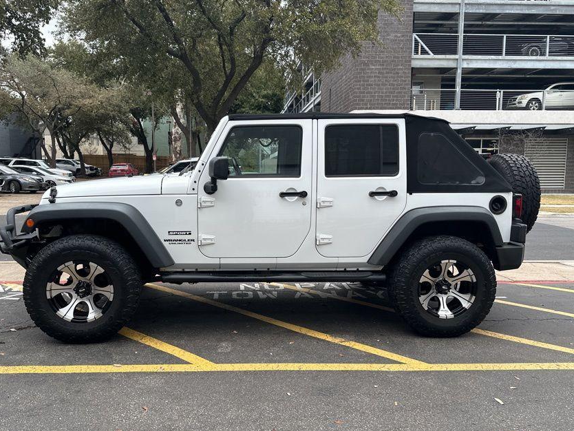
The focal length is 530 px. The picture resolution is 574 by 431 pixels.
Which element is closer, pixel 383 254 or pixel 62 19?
pixel 383 254

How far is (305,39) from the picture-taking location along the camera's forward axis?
55.4ft

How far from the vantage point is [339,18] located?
52.8 ft

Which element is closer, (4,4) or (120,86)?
(4,4)

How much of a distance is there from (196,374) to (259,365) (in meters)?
0.50

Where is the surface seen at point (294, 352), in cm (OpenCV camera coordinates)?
(6, 114, 436)

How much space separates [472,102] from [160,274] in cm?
2638

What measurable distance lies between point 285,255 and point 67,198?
1.94 m

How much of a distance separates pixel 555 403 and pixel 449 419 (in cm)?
82

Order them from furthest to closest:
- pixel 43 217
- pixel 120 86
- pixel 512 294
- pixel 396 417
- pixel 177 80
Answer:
1. pixel 120 86
2. pixel 177 80
3. pixel 512 294
4. pixel 43 217
5. pixel 396 417

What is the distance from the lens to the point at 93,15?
17810 millimetres

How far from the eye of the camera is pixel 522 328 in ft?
17.0

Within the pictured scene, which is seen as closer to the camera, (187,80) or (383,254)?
(383,254)

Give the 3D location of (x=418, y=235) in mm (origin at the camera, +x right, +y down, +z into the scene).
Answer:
(1183, 178, 4806)

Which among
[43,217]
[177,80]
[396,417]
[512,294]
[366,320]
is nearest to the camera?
[396,417]

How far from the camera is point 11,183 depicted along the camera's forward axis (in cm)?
2306

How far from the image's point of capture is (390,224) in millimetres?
4647

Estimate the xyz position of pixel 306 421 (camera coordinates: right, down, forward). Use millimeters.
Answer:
(120, 1272, 3226)

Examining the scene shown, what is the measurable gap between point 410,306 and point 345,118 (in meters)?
1.74

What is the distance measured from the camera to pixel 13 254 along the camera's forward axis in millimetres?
4486

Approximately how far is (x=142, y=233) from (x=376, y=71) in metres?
22.6

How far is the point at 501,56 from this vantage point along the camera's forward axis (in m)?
26.1

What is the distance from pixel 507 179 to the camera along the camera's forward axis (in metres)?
5.10
